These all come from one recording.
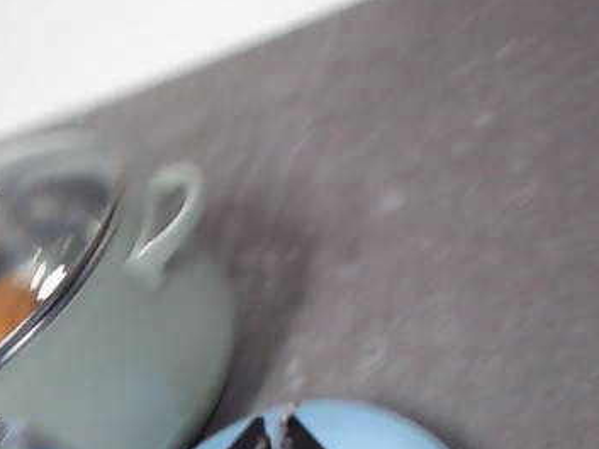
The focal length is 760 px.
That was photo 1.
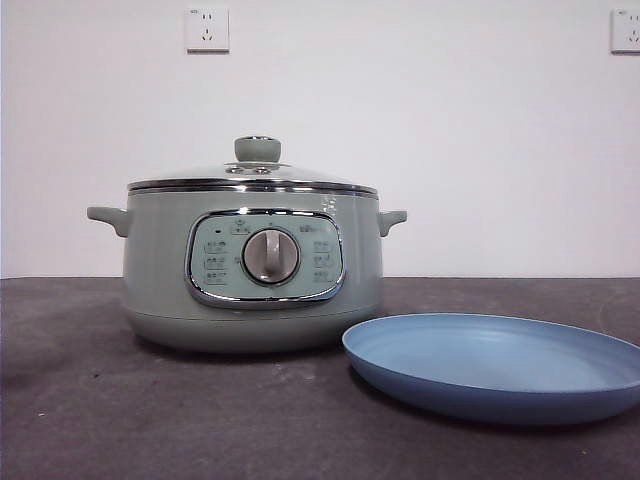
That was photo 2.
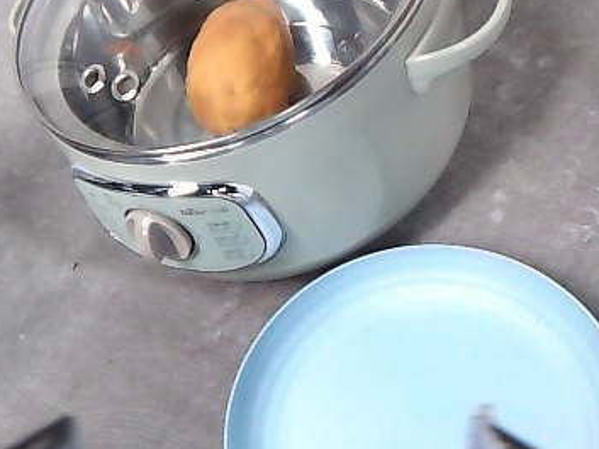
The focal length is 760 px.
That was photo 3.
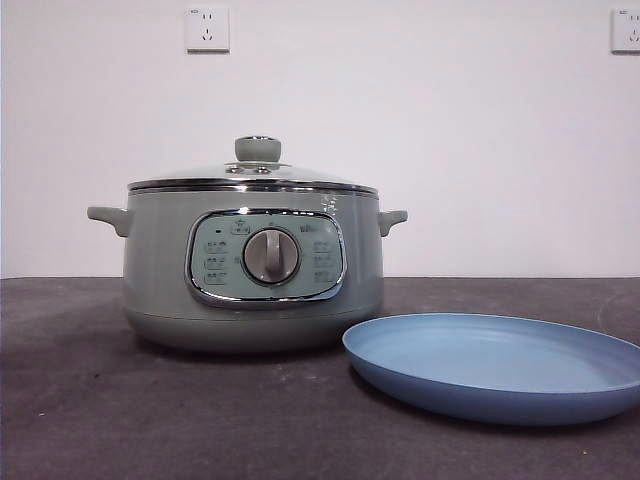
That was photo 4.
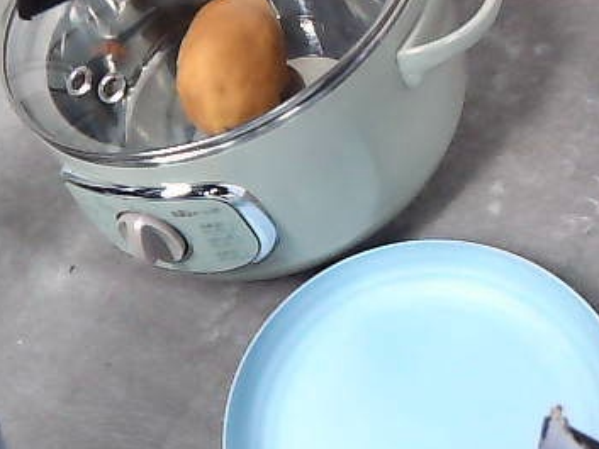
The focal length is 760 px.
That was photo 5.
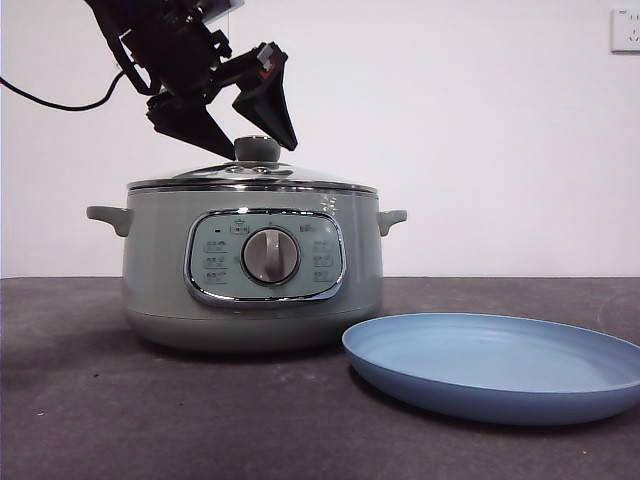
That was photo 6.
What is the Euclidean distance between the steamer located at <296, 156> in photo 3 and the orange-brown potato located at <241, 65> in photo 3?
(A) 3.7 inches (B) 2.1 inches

(A)

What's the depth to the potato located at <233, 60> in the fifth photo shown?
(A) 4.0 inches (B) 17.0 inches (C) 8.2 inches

(B)

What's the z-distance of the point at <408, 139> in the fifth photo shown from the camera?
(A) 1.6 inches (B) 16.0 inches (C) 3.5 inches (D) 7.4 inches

(B)

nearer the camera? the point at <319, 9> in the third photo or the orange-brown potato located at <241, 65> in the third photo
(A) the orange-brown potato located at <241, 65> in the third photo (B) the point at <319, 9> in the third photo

(A)

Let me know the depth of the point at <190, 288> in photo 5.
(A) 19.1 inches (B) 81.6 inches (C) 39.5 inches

(A)

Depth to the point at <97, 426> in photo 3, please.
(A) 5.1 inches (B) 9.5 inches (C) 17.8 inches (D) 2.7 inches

(C)

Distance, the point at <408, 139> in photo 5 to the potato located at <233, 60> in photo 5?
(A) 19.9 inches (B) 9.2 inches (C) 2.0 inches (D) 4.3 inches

(D)

